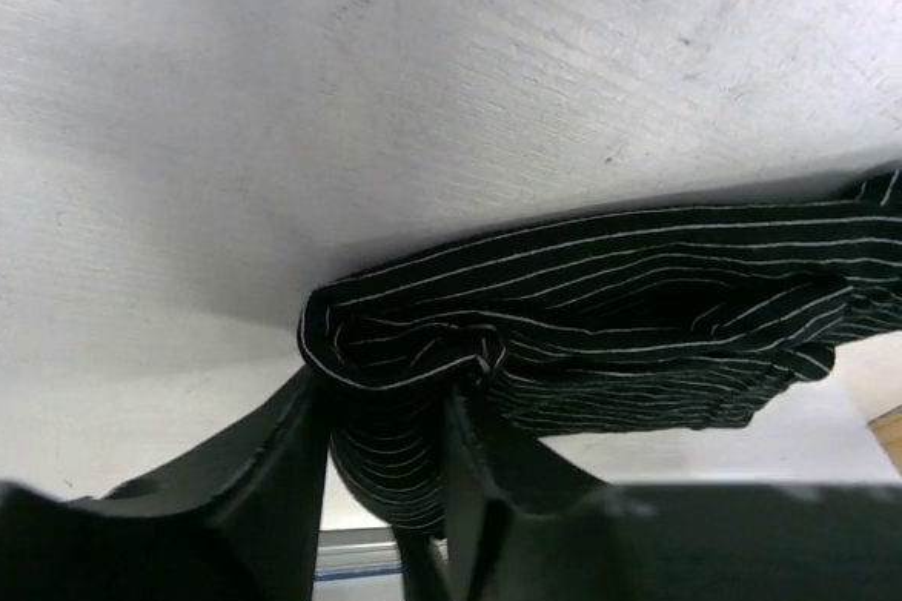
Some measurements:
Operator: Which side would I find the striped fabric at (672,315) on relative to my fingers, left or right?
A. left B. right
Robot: B
